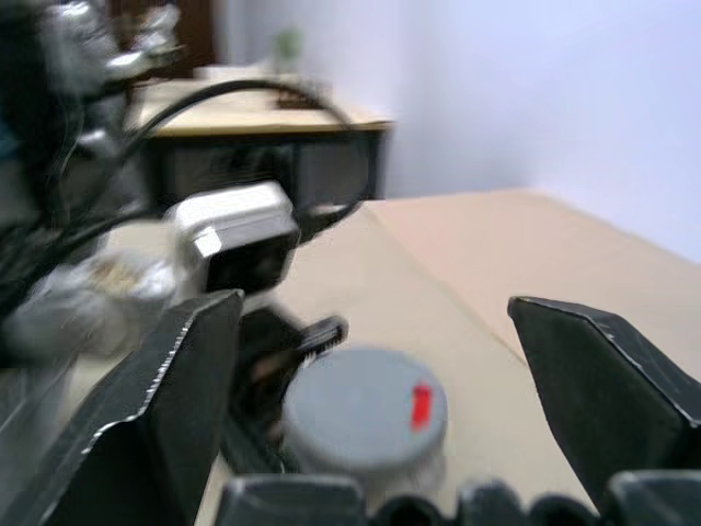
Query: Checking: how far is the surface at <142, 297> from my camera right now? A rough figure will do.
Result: 28cm
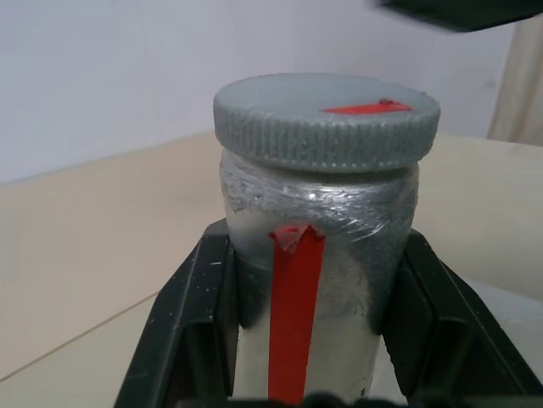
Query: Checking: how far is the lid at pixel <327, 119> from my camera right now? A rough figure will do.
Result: 5cm
